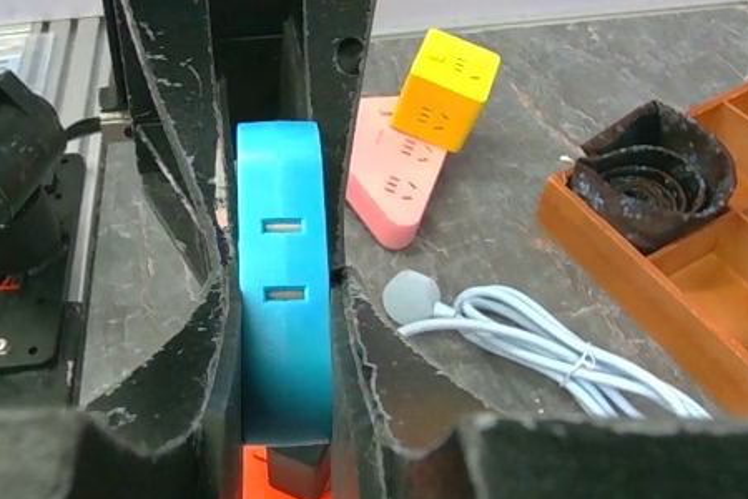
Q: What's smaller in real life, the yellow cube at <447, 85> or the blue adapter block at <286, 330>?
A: The blue adapter block
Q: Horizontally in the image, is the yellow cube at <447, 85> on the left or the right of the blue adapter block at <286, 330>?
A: Right
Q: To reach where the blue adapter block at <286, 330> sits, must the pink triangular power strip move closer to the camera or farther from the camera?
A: Closer
